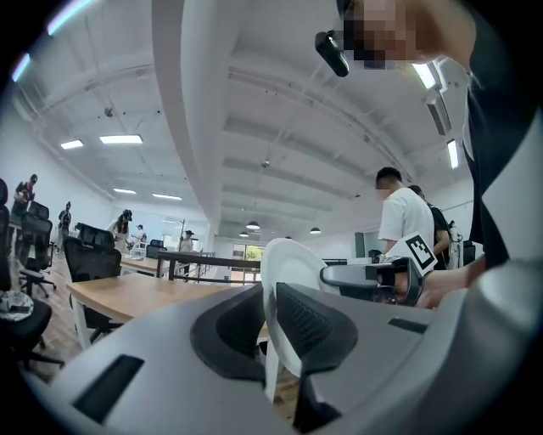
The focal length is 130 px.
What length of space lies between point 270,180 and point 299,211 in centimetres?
277.8

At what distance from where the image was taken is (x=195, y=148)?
1.388 m

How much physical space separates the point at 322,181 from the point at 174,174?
5775 mm

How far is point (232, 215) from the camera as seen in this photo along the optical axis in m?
6.999

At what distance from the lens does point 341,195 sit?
17.242 ft

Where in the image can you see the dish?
[288, 260]

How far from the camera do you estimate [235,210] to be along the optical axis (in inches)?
270.91

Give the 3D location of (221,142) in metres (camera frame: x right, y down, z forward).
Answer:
(-1.309, -2.009, 2.942)

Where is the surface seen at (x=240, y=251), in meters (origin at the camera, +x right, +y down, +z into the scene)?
(-1.728, 1.747, 6.830)

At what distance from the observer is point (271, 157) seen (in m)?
3.555

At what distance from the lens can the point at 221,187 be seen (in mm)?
5024

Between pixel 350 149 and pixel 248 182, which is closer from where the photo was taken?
pixel 350 149

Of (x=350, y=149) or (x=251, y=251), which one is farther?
(x=251, y=251)

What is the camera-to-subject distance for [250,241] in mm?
7097

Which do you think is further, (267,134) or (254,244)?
(254,244)

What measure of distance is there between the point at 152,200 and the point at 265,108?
6.260m

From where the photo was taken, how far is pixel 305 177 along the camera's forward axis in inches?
179.78

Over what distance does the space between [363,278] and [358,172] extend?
4.787 meters
